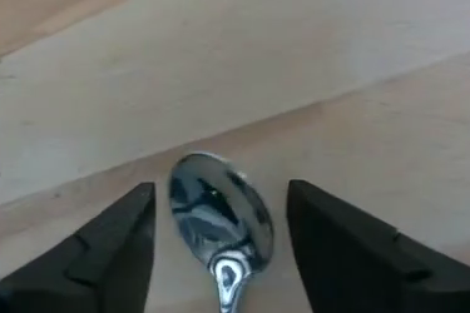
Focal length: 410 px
how far should the hand go to the side and up or down to be in front of the metal spoon near x=218, y=225
(Unit: metres) Answer: The offset is 0.001m left and 0.006m down.
Depth to the metal spoon near x=218, y=225, please. (Unit: metres) Answer: It's roughly 0.107m from the lens.
